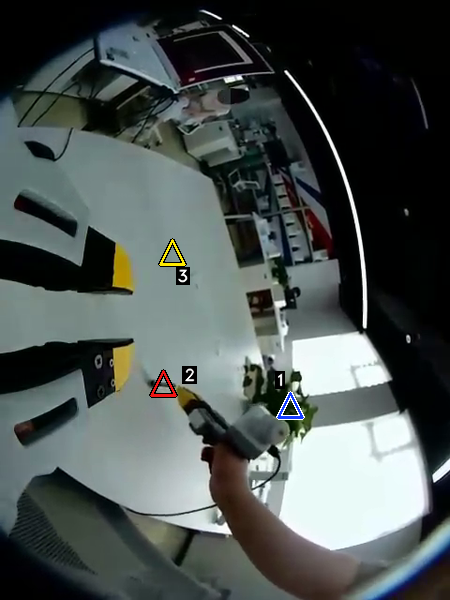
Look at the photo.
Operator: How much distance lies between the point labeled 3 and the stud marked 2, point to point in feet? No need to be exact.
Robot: ~1 ft
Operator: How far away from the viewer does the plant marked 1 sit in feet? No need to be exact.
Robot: ~3 ft
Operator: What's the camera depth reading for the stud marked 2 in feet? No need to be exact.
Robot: ~1 ft
